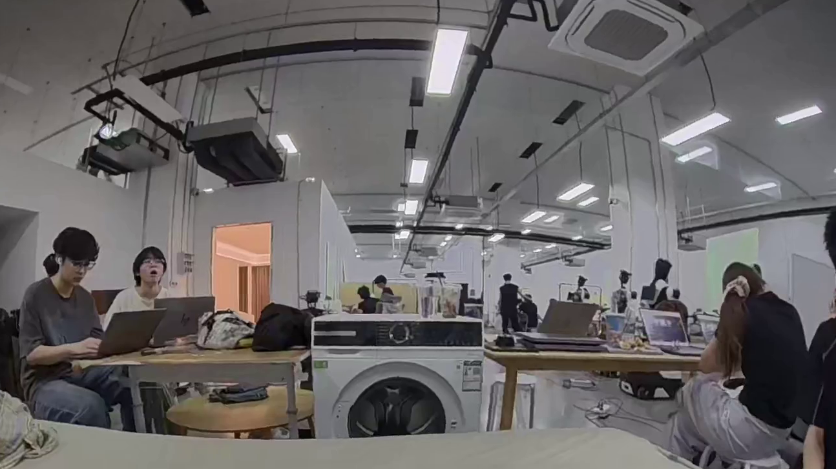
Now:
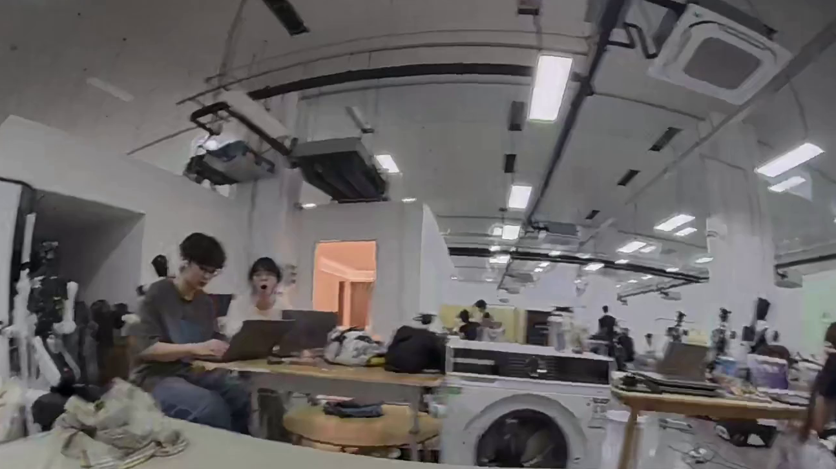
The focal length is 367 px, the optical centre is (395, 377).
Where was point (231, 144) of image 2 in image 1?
[125, 132]
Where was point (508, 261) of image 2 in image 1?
[411, 236]
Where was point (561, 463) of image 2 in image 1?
[442, 428]
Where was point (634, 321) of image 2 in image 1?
[537, 288]
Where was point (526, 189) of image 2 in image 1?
[424, 164]
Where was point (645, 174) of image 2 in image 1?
[548, 146]
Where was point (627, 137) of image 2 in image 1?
[529, 111]
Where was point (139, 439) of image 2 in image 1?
[8, 444]
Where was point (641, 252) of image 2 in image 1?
[544, 222]
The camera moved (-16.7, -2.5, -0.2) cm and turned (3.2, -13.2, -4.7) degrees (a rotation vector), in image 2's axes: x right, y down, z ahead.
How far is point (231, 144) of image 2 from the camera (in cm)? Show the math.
Same point in image 1: (125, 132)
Lens distortion: too large to triangulate
Estimated depth ≈ 435.1 cm
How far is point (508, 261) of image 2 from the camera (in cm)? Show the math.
Same point in image 1: (411, 236)
Lens distortion: small
With the camera's turn undone = (411, 236) rotated by (-3.2, 13.2, 4.7) degrees = (508, 259)
Parallax in y = 259 - 261 = -2 px, too small to triangulate
Estimated depth ≈ 723.9 cm
